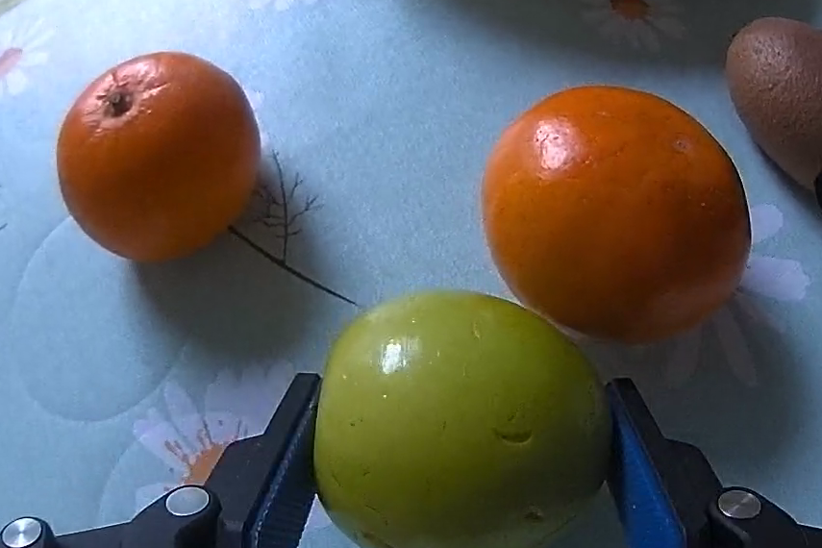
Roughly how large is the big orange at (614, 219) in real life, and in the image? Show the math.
Actual span ≈ 5.1 cm
Endpoints: (595, 337), (636, 90)
Span in pixels = √((636 − 595)² + (337 − 90)²) = 250 px
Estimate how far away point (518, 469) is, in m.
0.08
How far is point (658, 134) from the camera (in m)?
0.11
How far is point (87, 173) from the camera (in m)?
0.12
